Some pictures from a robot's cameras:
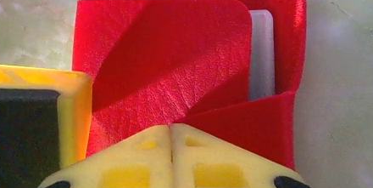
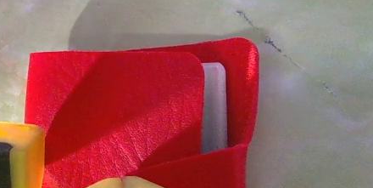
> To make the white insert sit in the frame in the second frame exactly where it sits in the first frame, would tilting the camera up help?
no
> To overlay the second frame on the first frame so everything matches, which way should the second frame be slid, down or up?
up
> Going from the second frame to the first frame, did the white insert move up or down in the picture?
up
